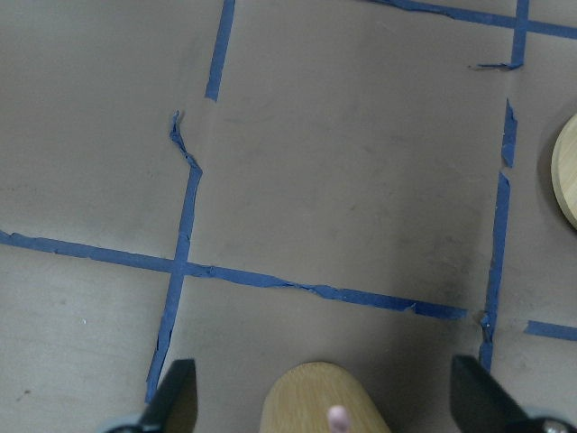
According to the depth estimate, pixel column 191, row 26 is 13.2 inches from the camera.
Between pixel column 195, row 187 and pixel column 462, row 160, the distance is 8.2 inches.
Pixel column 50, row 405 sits 12.0 inches from the camera.
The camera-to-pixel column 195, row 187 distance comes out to 12.7 inches.
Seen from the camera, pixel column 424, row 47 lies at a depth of 13.1 inches.
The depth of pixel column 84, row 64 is 13.1 inches.
